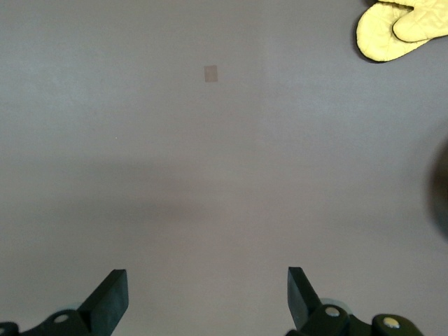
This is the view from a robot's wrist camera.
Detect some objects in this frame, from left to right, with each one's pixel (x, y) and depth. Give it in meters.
1. yellow oven mitt: [376, 40]; 0.474 m
2. yellow oven mitt: [428, 19]; 0.459 m

